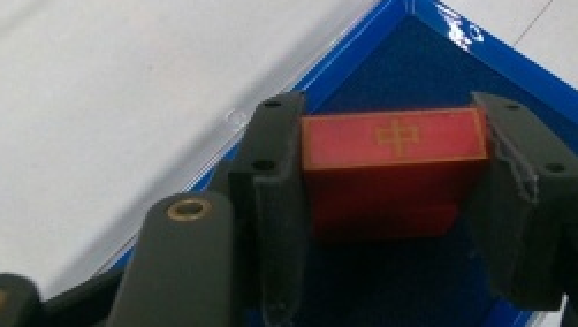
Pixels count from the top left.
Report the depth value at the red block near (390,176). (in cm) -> 9.3 cm
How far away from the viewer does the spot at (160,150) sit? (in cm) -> 15.3 cm
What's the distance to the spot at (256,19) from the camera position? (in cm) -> 16.9 cm
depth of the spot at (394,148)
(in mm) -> 92 mm
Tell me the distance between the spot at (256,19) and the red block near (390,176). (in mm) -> 95 mm
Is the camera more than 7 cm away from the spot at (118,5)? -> yes
